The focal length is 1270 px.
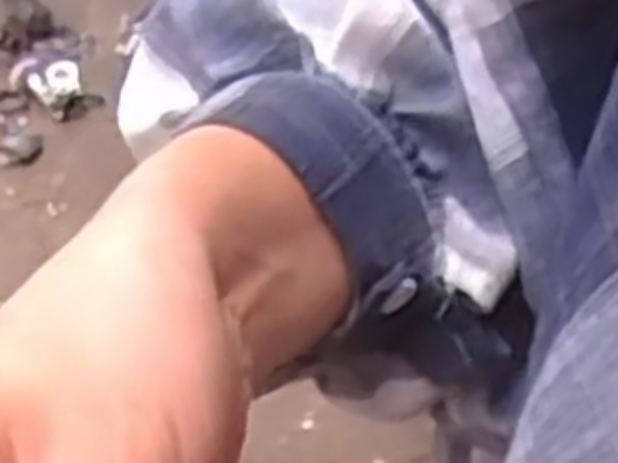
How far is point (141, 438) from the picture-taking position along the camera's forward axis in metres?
0.216

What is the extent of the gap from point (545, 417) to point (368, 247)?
0.064m

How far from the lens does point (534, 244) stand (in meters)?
0.342

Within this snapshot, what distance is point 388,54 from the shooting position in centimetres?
33.8

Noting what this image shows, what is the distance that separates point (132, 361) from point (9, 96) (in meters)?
0.906

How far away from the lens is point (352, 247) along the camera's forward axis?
0.316 meters

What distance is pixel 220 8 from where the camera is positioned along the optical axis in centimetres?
35.0

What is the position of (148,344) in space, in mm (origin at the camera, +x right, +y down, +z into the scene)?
(-29, 21, 230)

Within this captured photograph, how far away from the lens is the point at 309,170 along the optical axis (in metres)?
0.306

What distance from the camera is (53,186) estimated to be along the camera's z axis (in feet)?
3.442

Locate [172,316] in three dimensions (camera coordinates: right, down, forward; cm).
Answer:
(-2.6, 1.6, 23.6)

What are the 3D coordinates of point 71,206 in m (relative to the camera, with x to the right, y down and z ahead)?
(-0.198, -0.021, 1.040)

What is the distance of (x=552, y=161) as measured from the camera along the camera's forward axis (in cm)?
33.8

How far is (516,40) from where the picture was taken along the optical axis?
1.061ft
